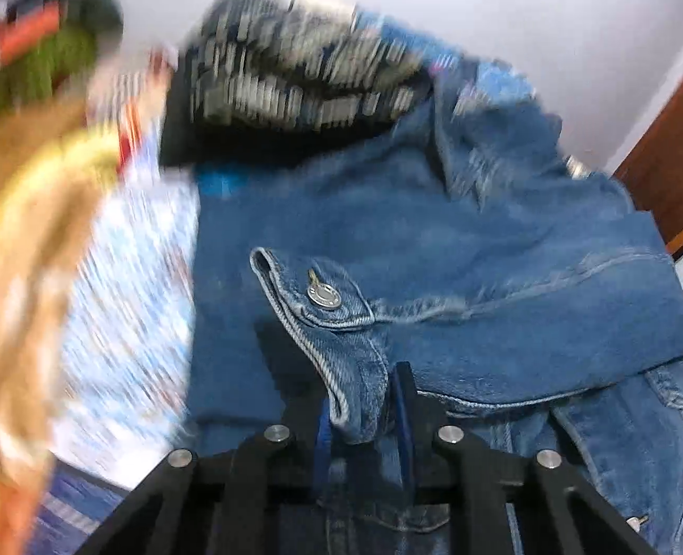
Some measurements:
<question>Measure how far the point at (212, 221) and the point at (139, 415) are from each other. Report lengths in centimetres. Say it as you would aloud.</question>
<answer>Seventeen centimetres.</answer>
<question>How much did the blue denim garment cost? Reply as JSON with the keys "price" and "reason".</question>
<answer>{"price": null, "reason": "can't tell from the photo"}</answer>
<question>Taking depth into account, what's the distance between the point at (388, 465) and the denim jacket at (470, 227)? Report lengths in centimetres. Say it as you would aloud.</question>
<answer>Nineteen centimetres.</answer>
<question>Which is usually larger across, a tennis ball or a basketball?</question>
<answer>A basketball</answer>
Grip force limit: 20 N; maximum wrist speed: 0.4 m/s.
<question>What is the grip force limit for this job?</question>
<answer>20 N</answer>
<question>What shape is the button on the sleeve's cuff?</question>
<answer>Round</answer>
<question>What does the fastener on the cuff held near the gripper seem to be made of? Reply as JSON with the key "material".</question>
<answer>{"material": "metal"}</answer>
